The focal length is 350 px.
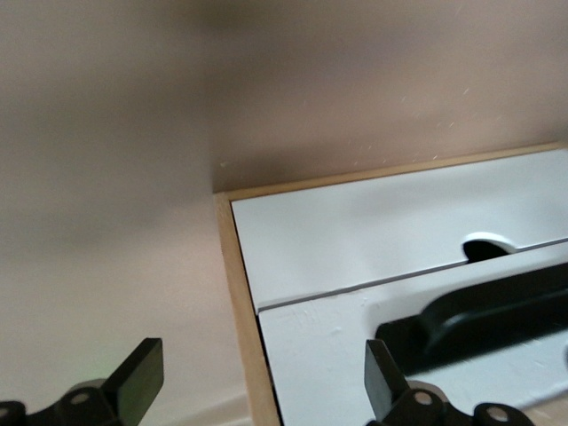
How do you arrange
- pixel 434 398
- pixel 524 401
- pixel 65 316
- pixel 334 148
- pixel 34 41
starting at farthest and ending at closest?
pixel 65 316 → pixel 334 148 → pixel 524 401 → pixel 34 41 → pixel 434 398

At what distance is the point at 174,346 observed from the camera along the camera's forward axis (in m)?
0.415

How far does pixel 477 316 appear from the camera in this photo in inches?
7.88

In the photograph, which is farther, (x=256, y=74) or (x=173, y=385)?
(x=173, y=385)

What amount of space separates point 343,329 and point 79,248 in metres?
0.214

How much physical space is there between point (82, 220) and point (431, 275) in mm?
260

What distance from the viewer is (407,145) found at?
29.7cm

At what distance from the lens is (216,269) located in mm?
337

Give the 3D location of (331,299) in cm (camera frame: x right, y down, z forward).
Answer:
(2.9, 5.4, 22.6)

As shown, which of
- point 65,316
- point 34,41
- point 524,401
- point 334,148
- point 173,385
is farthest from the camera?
point 173,385

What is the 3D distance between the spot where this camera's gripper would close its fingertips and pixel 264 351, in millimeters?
44

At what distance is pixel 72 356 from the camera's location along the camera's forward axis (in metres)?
0.366

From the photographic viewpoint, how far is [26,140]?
204 millimetres

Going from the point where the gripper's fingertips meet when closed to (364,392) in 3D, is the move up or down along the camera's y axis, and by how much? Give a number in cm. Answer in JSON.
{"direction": "down", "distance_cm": 3.7}

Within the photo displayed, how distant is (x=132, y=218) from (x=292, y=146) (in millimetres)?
137

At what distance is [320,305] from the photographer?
0.223m

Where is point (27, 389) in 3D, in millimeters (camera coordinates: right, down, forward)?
(-286, 190, 377)

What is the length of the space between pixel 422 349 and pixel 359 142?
159 millimetres

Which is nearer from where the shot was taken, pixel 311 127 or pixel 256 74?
pixel 256 74

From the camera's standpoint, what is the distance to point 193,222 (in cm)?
28.7

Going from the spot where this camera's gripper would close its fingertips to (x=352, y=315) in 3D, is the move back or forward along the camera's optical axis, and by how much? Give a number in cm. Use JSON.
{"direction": "forward", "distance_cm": 5.7}

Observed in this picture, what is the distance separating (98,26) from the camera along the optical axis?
176mm

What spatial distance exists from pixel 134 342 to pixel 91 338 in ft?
0.147

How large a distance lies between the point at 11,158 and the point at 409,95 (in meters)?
0.272

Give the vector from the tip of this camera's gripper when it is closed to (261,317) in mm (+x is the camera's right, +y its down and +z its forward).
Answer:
(-6, 1, 51)

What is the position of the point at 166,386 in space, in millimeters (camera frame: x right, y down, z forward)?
(-170, 240, 482)

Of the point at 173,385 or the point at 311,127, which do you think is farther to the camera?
the point at 173,385
